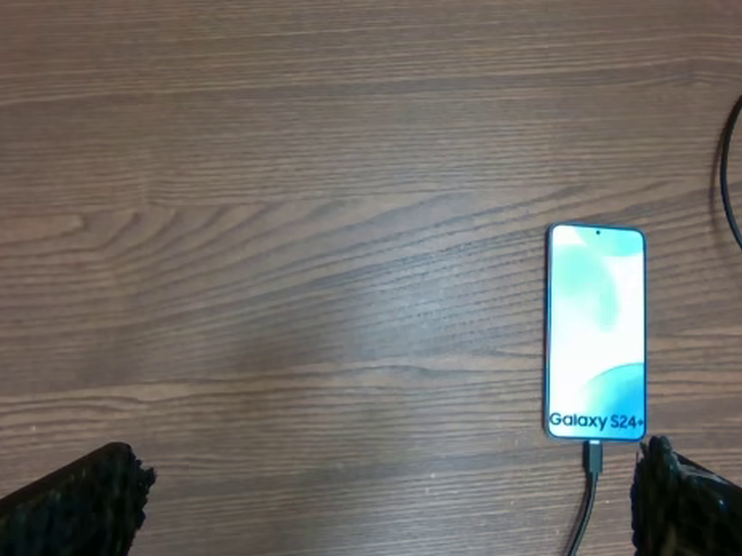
Side of the phone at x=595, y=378 with respect to the end effector: left or right?

right

i need the depth for the phone
No need to be exact.

15 inches

